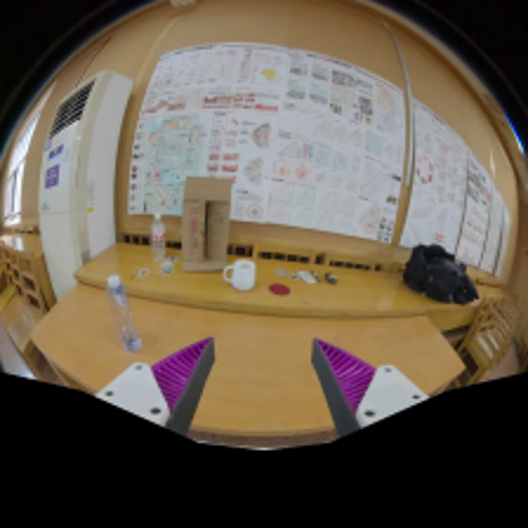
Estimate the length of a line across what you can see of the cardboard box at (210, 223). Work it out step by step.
Physical span ≈ 21.1 cm
Edges: (182, 223), (227, 223)
Apparent span = 227 − 182 = 45 px
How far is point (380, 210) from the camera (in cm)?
109.3
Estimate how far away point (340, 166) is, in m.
0.991
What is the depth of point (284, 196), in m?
1.055
